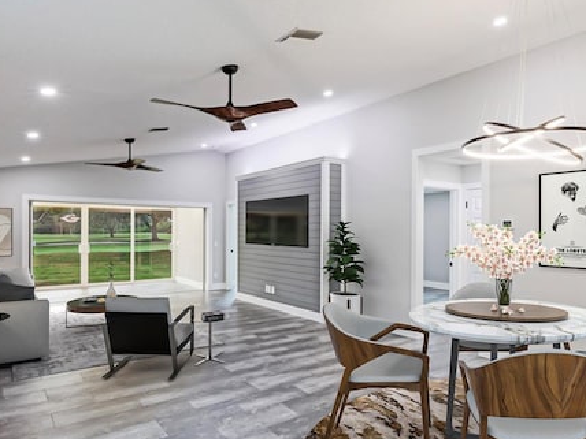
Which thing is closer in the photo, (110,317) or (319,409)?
(319,409)

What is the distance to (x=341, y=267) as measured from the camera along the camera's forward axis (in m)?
6.23

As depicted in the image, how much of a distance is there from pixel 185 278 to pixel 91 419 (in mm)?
8706

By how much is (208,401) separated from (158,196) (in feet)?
23.0

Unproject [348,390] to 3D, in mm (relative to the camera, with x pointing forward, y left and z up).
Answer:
(2584, -316, -973)

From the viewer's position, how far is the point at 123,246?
11.5 m

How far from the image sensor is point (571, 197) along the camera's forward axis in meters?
4.13

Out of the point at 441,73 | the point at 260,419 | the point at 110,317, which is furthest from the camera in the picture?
the point at 441,73

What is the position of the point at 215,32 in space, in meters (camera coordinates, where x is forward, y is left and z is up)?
(3.30, 0.54, 1.32)

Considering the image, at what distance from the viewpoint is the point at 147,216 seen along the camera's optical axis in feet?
38.9

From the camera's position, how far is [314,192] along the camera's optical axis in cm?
705

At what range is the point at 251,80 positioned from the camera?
458 cm

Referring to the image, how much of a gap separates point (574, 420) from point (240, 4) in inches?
117

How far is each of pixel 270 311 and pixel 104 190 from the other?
14.5 ft

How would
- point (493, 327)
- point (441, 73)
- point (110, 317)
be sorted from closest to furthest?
point (493, 327)
point (110, 317)
point (441, 73)

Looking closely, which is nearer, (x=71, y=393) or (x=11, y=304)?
(x=71, y=393)

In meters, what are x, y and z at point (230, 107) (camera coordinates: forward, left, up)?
(4.12, 0.55, 0.99)

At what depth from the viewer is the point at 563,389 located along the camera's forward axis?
187 centimetres

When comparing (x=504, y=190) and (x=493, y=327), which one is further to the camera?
(x=504, y=190)

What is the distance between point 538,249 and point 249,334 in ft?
13.2

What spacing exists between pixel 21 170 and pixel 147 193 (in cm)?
229

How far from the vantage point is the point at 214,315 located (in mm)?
4643

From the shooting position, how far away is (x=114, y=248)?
11.4 metres
